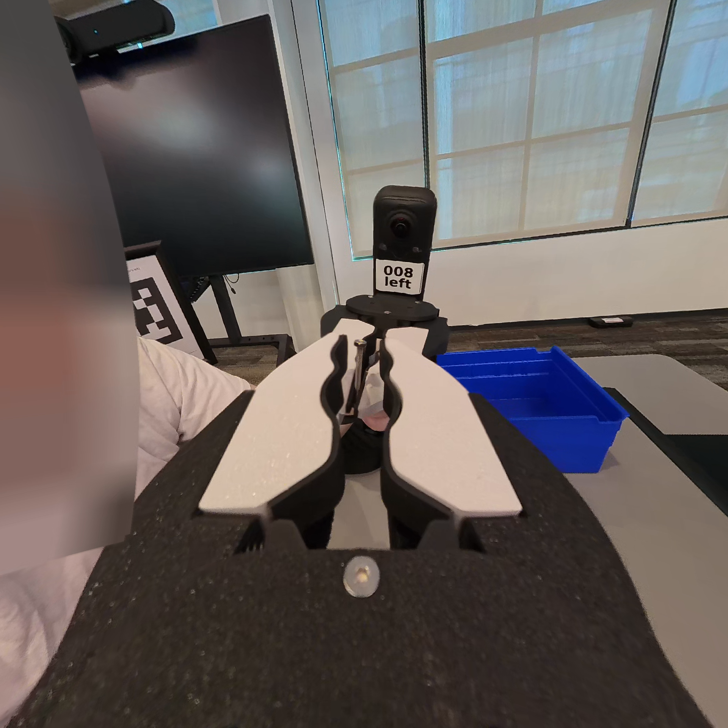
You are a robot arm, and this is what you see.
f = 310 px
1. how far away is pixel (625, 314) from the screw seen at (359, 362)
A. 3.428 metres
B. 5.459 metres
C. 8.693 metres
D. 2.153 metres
A
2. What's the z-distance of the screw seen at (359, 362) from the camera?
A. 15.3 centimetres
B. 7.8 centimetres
A
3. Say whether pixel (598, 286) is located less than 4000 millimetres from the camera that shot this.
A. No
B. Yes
B
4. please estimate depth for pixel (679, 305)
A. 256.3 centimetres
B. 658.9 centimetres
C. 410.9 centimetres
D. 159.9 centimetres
A
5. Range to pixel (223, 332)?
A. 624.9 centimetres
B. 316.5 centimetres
B
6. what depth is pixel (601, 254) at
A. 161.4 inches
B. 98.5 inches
B
